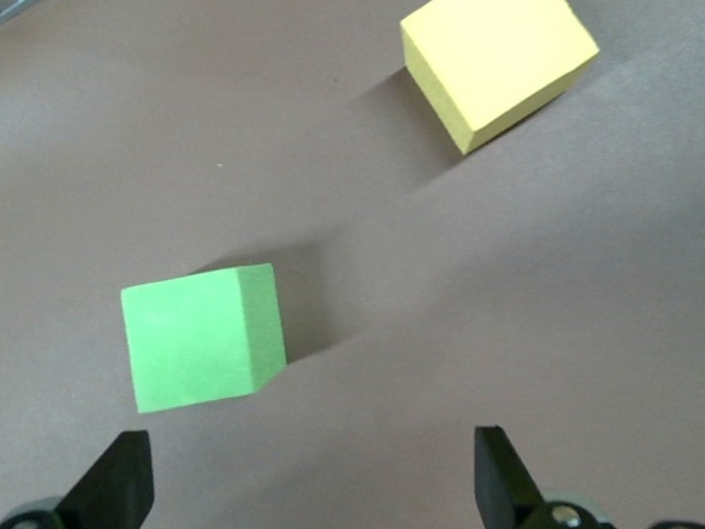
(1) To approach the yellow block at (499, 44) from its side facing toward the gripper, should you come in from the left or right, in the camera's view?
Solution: left
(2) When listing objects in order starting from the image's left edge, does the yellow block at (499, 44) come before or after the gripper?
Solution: after
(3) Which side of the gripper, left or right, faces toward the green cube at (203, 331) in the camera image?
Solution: left
